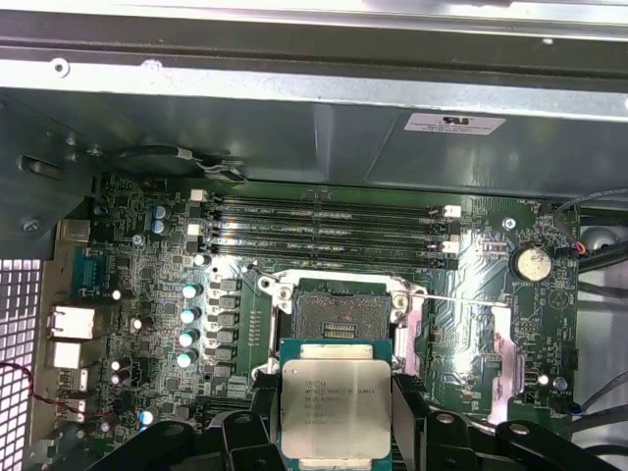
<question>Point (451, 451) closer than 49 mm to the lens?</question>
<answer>no</answer>
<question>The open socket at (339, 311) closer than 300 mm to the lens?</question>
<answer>yes</answer>
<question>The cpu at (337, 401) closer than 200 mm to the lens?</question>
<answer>yes</answer>
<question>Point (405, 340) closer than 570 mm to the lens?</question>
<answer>yes</answer>
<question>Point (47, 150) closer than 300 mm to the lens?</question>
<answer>yes</answer>
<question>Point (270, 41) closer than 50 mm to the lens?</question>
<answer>no</answer>
